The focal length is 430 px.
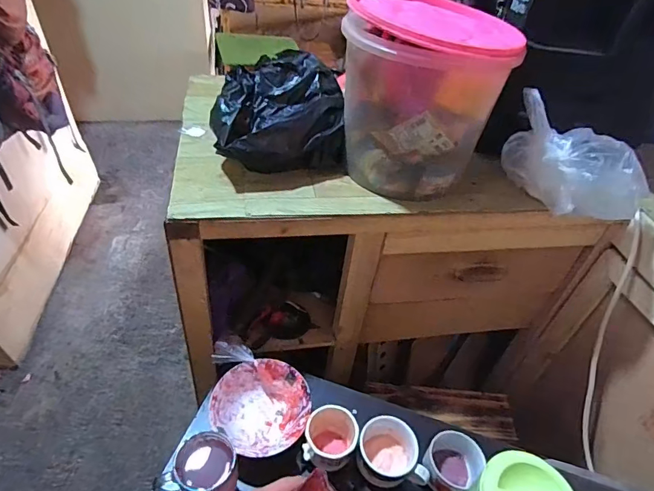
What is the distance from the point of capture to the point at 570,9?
2.256 feet

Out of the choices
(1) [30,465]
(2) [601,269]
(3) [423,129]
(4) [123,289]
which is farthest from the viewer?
(4) [123,289]

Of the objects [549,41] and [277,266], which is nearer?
[549,41]

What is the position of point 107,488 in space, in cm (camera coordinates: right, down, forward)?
(-65.9, 72.8, 129.2)

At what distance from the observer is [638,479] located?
2.561 feet

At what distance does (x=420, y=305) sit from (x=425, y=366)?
188 mm

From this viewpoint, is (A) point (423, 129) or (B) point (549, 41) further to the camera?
(B) point (549, 41)

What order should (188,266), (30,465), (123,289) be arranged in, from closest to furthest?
(188,266)
(30,465)
(123,289)

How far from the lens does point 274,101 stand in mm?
694

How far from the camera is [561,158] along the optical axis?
2.133 feet

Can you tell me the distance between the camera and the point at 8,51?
1.350m

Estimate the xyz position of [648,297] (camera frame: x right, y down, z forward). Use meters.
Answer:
(0.557, 0.091, 0.748)

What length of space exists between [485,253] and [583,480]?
415 mm

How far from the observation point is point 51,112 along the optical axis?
1.466m

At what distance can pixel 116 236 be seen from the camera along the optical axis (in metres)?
2.144

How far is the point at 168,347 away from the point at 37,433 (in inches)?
18.68

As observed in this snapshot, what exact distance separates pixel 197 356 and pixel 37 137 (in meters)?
1.383

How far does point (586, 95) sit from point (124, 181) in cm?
247.2

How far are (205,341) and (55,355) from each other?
113.7cm

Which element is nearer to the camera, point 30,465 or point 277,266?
point 277,266

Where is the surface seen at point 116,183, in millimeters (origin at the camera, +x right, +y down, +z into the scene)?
(-1238, -364, 2532)

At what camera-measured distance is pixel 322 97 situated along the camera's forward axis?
0.707 meters

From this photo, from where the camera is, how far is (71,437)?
1392 millimetres
